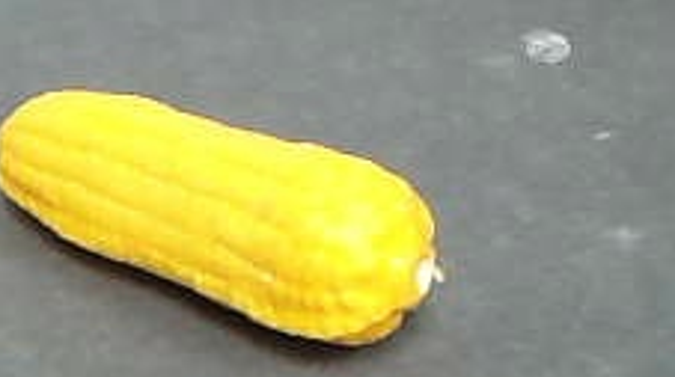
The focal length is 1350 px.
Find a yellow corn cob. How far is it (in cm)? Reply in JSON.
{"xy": [304, 235], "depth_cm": 30.3}
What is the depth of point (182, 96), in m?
0.436
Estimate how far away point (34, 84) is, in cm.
44.8
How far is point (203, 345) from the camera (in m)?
0.329
